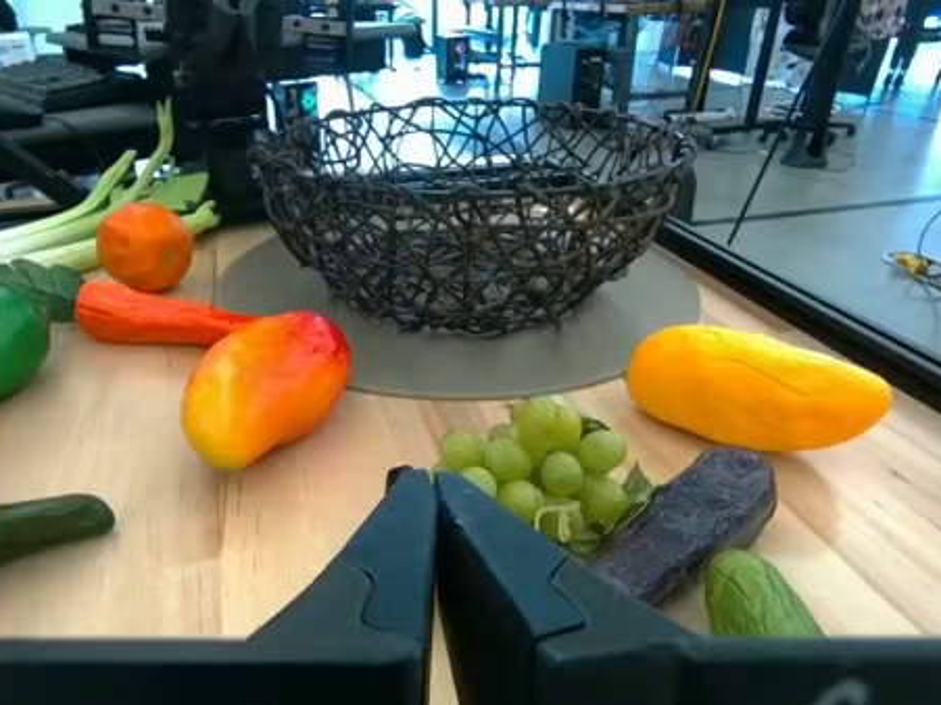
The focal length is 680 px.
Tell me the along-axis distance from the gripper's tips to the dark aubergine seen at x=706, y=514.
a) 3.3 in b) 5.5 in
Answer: b
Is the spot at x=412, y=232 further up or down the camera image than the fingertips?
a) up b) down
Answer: a
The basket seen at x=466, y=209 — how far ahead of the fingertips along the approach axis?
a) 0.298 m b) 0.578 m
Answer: a
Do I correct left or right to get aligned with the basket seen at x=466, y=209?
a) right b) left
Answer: a
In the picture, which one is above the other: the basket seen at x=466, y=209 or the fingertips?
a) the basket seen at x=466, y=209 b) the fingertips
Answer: a
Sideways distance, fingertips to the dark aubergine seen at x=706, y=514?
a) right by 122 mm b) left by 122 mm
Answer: a
